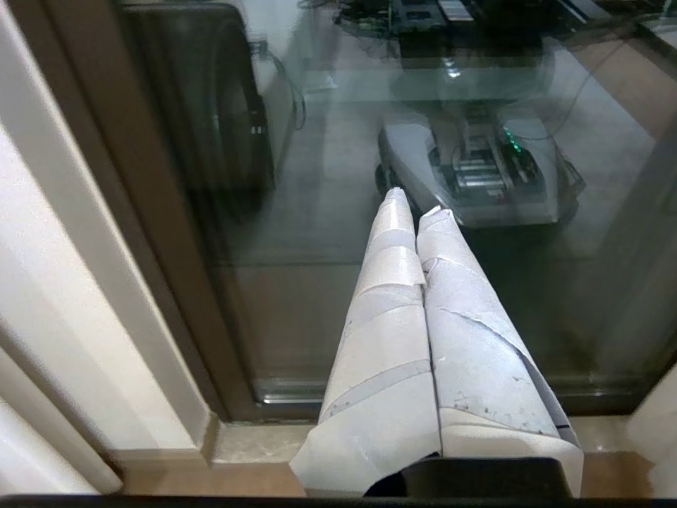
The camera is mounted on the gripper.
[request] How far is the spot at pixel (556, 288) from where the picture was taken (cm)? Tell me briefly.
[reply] Looks like 77.8 cm.
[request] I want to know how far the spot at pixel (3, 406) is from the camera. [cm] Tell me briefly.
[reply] Maybe 65.4 cm.
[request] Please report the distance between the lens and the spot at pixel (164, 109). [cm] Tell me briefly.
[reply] About 55.0 cm from the camera.
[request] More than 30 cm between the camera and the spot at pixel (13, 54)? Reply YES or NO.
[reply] YES
